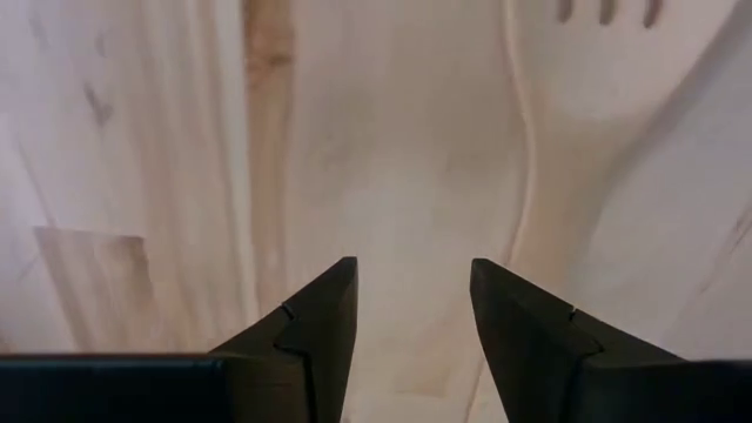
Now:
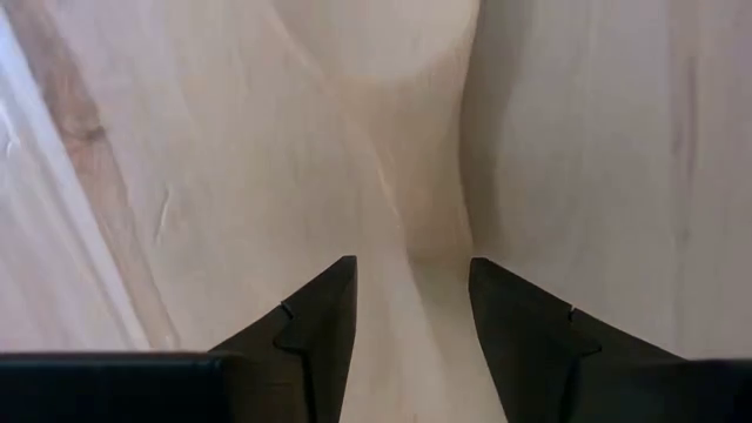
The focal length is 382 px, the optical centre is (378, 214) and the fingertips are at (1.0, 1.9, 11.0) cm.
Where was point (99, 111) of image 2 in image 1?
[295, 37]
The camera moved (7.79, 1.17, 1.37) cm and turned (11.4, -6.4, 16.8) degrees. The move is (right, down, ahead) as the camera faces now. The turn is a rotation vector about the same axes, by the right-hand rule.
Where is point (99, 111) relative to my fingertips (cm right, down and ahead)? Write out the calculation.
In image 1: (295, 37)
Lens distortion: small
Corrected for the turn = (295, 37) rotated by (-11.4, 6.4, -16.8) degrees = (309, 147)
Shift in x = 309 − 99 = 210 px
Pixels from centre = 309 − 378 = -69 px
Depth = (focal length × move right − pixels from centre × move ahead) / shift = (382 × 7.79 − (-69) × 1.37) / 210 = (2975.78 − (-94.53)) / 210 = 3070.31 / 210 = 14.6 cm
Right of the camera ≈ -10.8 cm
Down from the camera ≈ -4.0 cm
Offset = (right, down, depth) − fingertips = (-10.8, -4.0, 14.6) − (1.0, 1.9, 11.0) = (-11.8, -5.9, 3.6) cm
Would the fingertips close on that exact spot? no
